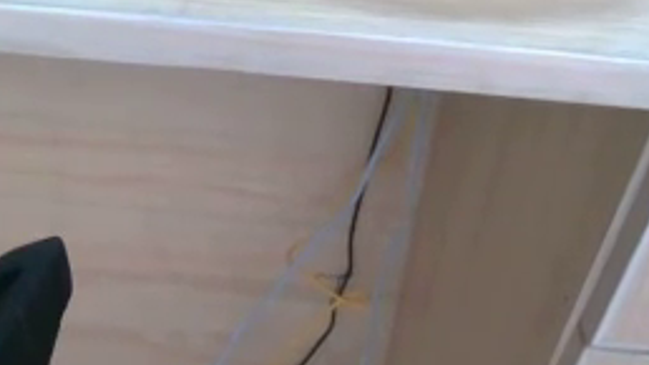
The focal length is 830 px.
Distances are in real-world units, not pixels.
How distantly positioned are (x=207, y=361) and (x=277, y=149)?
386 mm

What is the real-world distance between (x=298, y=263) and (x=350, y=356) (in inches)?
7.14

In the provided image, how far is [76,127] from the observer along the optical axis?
0.927 meters

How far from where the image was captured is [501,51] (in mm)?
281

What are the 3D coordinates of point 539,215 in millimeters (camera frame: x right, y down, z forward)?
(114, 18, 450)

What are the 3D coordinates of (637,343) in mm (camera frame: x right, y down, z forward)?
(137, 71, 363)

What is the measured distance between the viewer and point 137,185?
0.973 meters

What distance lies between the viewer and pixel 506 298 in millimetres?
498

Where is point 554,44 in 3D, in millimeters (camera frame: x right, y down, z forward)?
(77, -45, 289)

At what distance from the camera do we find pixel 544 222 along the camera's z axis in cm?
43.7

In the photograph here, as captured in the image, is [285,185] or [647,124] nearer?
[647,124]

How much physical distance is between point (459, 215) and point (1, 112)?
0.523m

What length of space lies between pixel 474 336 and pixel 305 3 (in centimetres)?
34.9

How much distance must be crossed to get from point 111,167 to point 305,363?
15.38 inches

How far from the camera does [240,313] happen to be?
43.20 inches

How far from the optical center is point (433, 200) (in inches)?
31.73

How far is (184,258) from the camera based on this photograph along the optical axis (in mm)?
1039

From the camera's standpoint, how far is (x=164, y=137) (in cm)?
93.0

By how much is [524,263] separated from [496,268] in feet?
0.213
